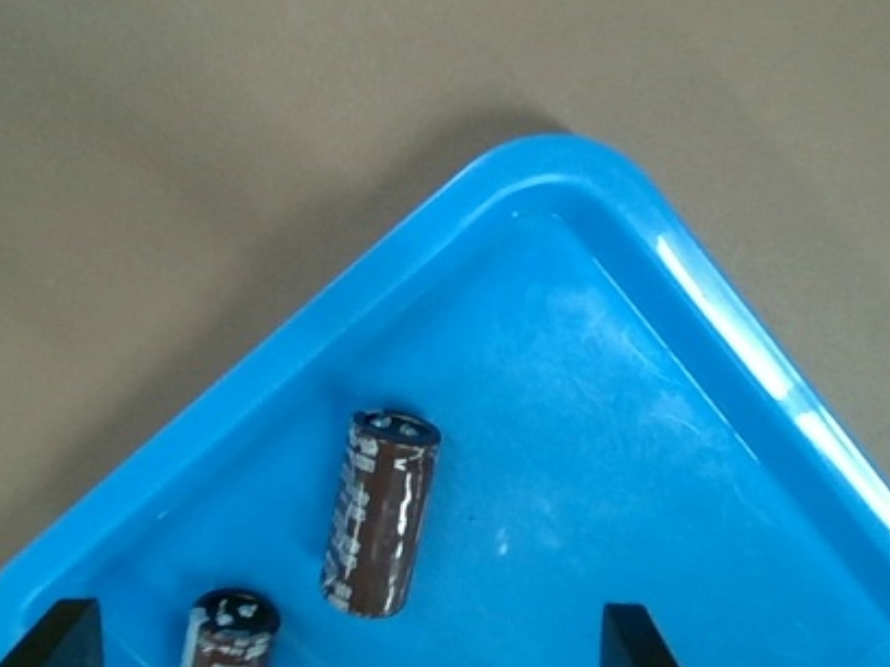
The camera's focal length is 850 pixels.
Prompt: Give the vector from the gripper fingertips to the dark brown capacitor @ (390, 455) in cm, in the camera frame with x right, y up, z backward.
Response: (0.6, 2.4, -9.2)

